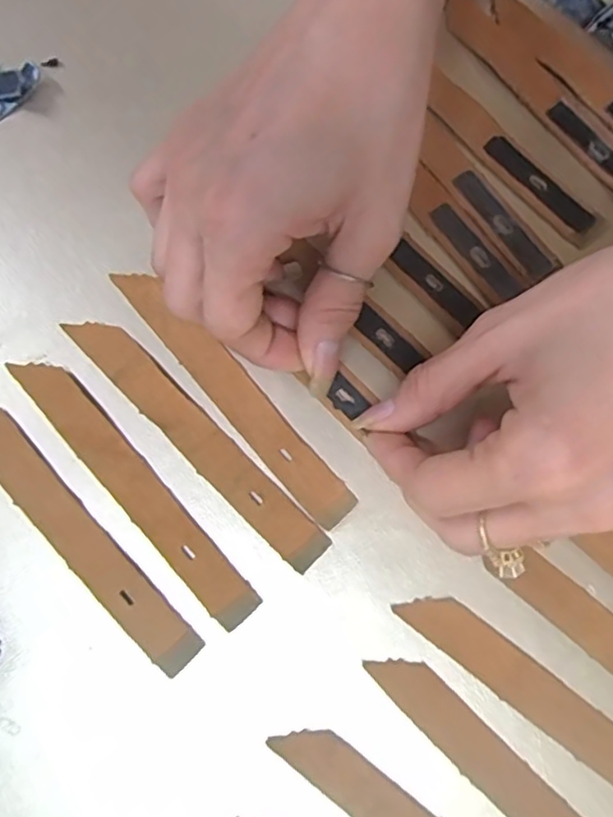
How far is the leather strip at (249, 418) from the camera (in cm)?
23.8
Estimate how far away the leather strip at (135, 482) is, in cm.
23.0
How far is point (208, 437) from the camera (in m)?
0.23
